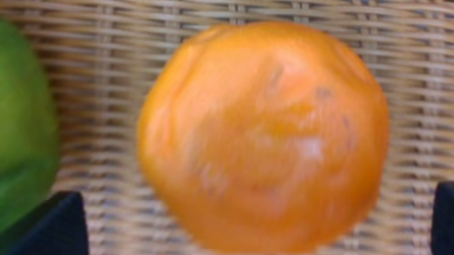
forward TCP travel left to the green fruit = 17mm.
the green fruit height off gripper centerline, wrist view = Up 12mm.
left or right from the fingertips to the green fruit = Left.
